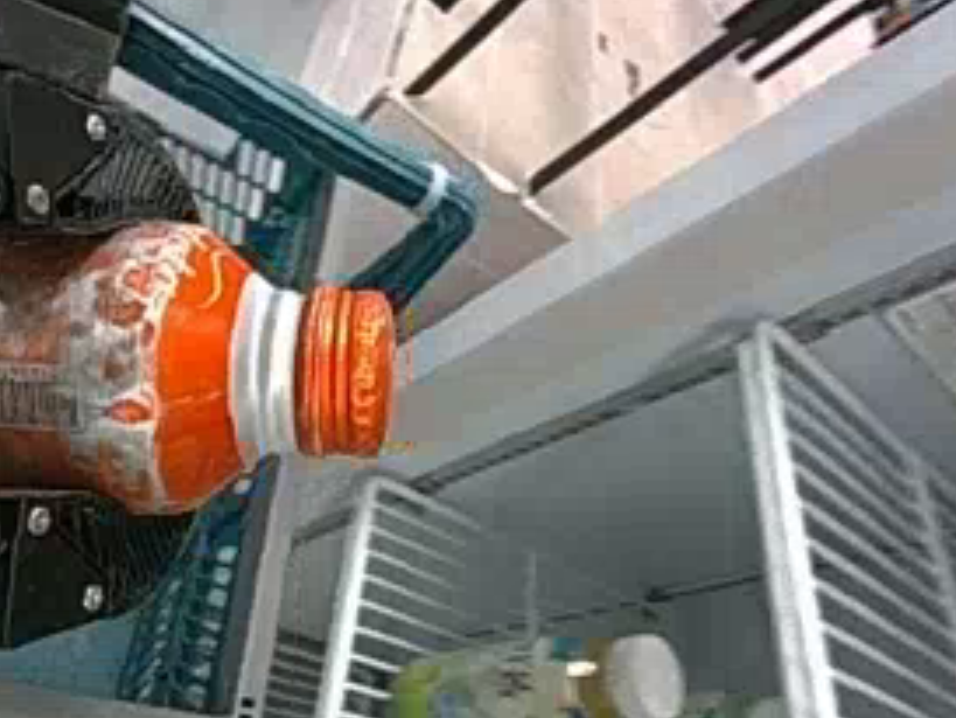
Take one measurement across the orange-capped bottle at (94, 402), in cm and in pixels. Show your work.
Physical span ≈ 4.8 cm
Opposite edges: (94, 236), (94, 492)
Apparent span = 492 − 236 = 256 px
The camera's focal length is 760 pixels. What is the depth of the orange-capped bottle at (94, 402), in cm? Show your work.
Depth = focal length × physical span ÷ apparent span = 760 × 4.8 ÷ 256 = 14.2 cm
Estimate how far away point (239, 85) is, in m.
0.29
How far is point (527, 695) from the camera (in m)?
0.40
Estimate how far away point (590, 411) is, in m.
0.46
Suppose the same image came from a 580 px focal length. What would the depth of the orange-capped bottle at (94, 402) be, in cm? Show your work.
Depth = focal length × physical span ÷ apparent span = 580 × 4.8 ÷ 256 = 10.9 cm
